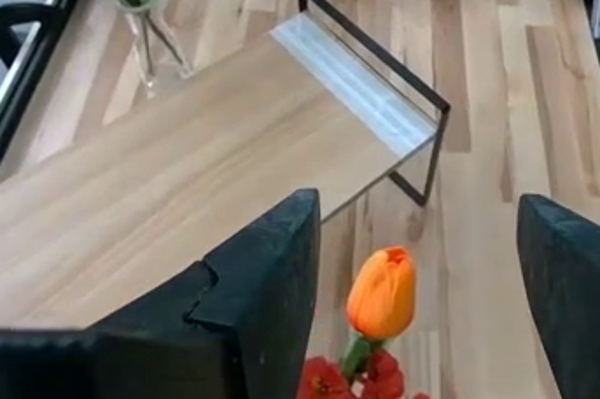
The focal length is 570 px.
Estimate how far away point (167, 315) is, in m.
0.060
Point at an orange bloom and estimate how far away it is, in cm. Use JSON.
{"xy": [382, 294], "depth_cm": 26.8}
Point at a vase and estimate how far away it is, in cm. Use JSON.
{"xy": [168, 67], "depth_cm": 72.4}
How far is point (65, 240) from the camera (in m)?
0.437
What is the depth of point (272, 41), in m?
0.566
